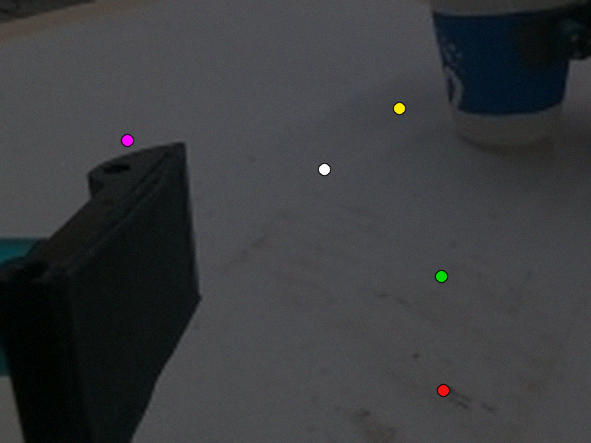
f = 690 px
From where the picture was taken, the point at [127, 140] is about 336mm away.
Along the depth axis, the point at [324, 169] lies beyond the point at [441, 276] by 61mm.
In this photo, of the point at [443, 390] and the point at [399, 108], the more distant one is the point at [399, 108].
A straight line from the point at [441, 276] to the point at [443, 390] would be 57mm long.
